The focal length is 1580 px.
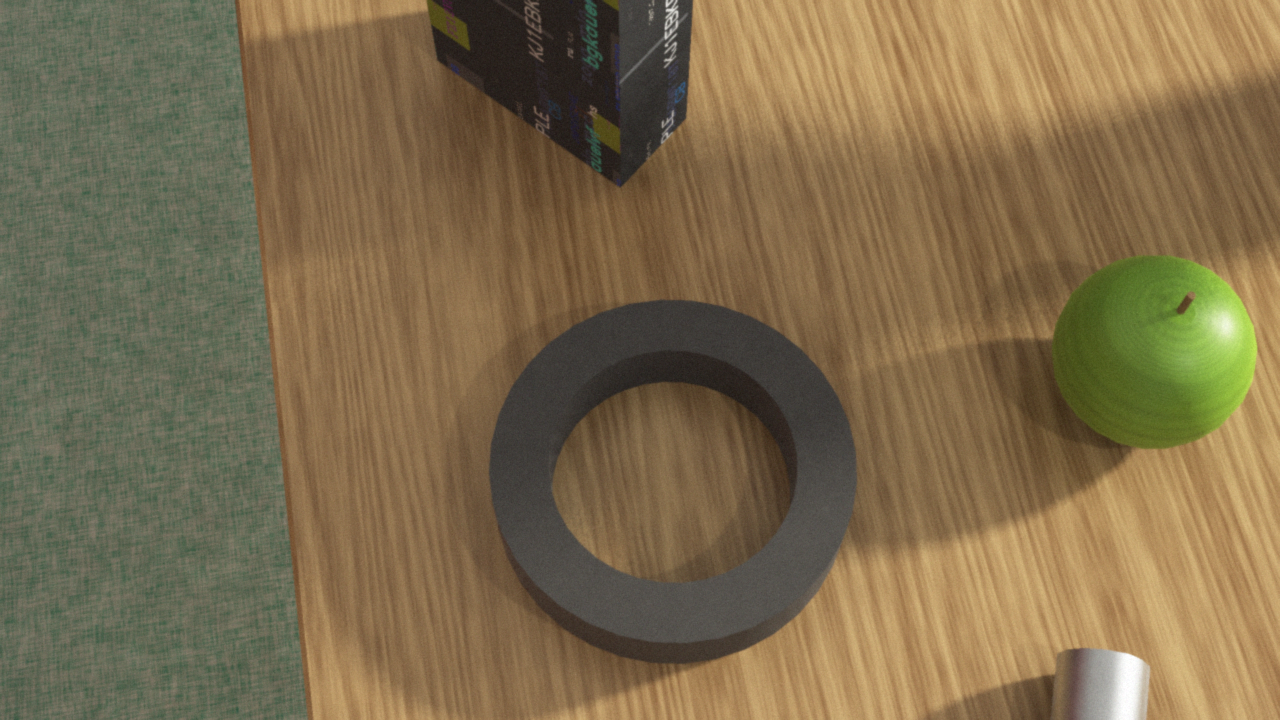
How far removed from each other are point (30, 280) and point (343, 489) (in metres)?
0.93

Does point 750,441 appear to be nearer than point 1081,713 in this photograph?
No

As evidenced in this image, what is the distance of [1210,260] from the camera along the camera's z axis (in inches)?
21.31

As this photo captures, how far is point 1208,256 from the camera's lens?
542mm

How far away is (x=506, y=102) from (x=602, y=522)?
0.16m

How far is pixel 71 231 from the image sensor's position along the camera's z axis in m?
1.35

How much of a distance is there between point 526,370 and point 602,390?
0.03 meters

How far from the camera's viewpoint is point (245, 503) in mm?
1243

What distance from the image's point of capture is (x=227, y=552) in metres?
1.23

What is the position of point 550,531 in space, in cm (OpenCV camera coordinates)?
(-2.7, 5.1, 47.3)

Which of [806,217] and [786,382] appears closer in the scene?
[786,382]

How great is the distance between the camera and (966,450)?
0.51m

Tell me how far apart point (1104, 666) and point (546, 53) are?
0.26 meters

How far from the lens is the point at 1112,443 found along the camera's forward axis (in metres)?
0.51

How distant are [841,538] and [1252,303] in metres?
0.17

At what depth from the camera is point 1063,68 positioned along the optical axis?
57.5 centimetres

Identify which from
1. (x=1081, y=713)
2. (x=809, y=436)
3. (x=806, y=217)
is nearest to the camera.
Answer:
(x=1081, y=713)

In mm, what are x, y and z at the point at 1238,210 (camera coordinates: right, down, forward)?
(208, -52, 550)

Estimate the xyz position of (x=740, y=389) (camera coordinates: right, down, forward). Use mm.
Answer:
(32, 9, 508)

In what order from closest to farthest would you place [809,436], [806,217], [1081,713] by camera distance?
[1081,713] < [809,436] < [806,217]

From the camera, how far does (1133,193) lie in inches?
21.75

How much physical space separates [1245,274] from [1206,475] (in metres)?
0.08
